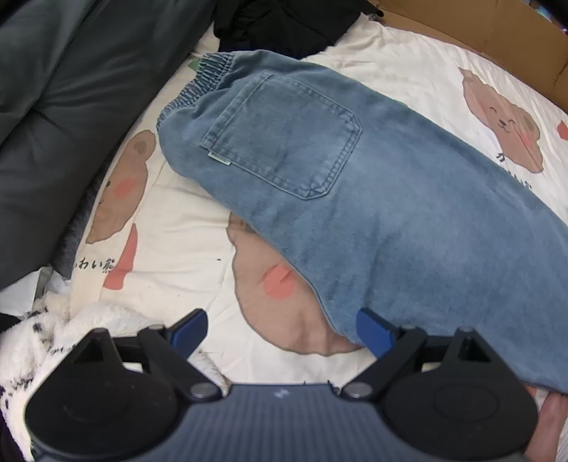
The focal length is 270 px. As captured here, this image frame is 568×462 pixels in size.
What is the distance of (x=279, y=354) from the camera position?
25.1 cm

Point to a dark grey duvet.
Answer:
[53,107]

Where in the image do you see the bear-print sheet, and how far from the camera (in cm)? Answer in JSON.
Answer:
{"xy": [177, 231], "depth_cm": 32.3}

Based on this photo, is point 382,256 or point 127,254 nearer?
point 382,256

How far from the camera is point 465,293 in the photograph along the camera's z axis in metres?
0.236

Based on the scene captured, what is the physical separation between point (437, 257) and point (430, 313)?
0.061 m

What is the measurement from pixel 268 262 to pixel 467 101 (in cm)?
42.1

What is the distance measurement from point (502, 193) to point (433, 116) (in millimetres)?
151

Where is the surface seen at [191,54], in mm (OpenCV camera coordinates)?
(-176, -371, 380)

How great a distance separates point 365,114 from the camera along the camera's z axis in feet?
0.900

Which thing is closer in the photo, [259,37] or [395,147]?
[395,147]

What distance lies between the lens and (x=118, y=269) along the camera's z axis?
30.5cm

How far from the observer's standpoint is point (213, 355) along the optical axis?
0.256 m

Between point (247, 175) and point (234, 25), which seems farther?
point (234, 25)

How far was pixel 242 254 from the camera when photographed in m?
0.298

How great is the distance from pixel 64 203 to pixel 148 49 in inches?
11.72

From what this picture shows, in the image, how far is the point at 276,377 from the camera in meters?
0.243

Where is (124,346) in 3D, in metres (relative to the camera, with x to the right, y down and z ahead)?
(-0.058, 0.036, 0.078)

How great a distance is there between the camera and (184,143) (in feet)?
0.875
